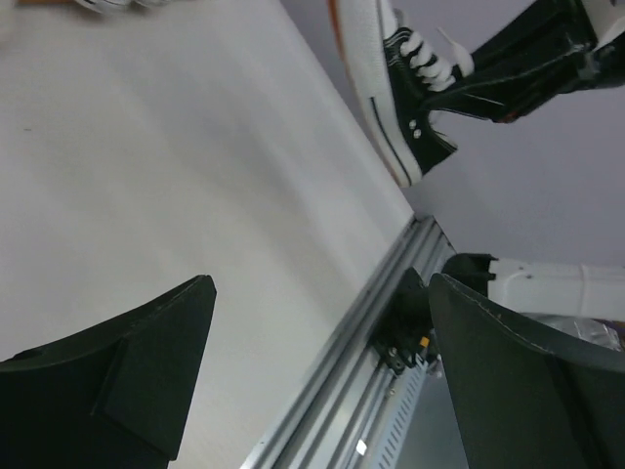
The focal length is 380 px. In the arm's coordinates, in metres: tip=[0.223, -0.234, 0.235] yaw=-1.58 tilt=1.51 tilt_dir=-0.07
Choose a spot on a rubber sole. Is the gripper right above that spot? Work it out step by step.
Rubber sole: at (356, 21)
Where the gripper would land: (119, 384)
Offset right in the image ~ 0.015 m
Offset up in the image ~ 0.197 m
Image right, in the arm's axes = (cos(yaw), sin(yaw)) = (cos(-1.58), sin(-1.58)) = (-0.009, -1.000)
Image up, in the arm's axes = (-sin(yaw), cos(yaw)) = (1.000, -0.009)
Move = offset right * image right + offset up * image up = 0.015 * (-0.009, -1.000) + 0.197 * (1.000, -0.009) = (0.197, -0.017) m
Goal = tip + move = (0.223, -0.234) + (0.197, -0.017) = (0.420, -0.251) m
Length of the move = sqrt(0.197**2 + (-0.017)**2) = 0.198 m
Lined up (within 0.02 m)? 0.198 >= 0.02, so no
